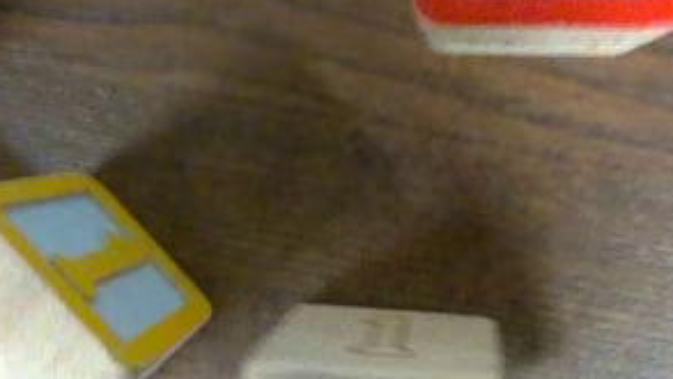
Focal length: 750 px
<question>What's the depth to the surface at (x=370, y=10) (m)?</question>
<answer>0.113 metres</answer>
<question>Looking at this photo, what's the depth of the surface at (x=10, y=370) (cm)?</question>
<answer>9.3 centimetres</answer>
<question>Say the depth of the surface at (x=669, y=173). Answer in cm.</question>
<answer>10.8 centimetres</answer>
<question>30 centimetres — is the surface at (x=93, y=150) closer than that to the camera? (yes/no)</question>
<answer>yes</answer>
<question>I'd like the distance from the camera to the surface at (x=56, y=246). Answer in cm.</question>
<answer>10.0 centimetres</answer>
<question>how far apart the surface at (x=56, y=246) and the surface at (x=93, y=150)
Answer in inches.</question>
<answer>1.0 inches</answer>
